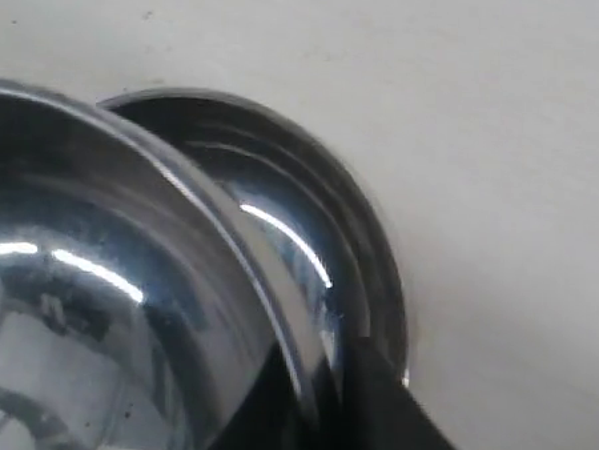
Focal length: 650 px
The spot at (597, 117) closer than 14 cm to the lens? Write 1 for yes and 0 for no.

0

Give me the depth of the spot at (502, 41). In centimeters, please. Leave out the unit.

22.3

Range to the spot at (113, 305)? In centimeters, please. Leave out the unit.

15.0

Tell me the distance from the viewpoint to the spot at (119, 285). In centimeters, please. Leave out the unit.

15.0

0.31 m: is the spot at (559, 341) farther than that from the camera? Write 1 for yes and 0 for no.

0

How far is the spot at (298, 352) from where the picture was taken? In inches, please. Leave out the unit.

4.3

